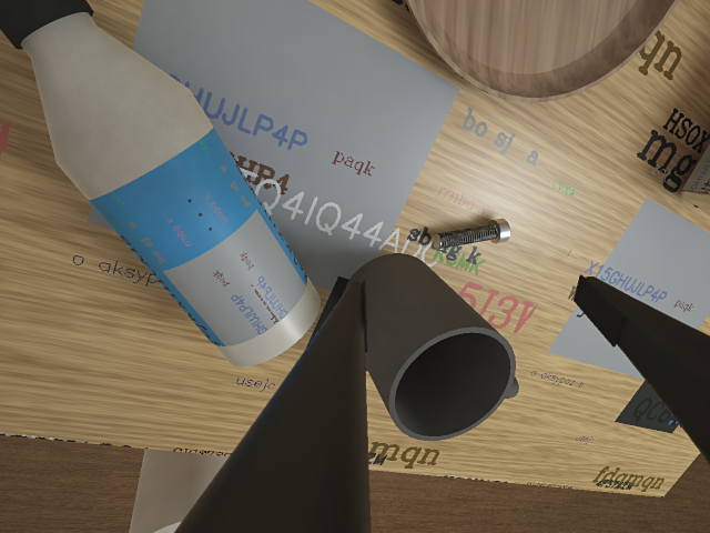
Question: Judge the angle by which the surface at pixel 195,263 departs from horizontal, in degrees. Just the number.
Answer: 8

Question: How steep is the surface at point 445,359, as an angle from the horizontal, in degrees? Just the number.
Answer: 90

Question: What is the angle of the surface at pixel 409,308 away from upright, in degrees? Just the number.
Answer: 0

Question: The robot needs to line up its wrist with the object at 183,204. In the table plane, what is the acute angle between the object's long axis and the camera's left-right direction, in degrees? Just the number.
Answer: 64

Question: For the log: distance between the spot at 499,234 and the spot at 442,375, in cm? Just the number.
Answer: 9

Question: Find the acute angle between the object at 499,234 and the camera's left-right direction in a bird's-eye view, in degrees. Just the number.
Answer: 3

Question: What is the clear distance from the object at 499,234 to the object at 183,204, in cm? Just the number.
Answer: 8

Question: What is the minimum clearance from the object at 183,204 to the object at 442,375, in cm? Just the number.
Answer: 3

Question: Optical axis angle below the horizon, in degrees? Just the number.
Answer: 61

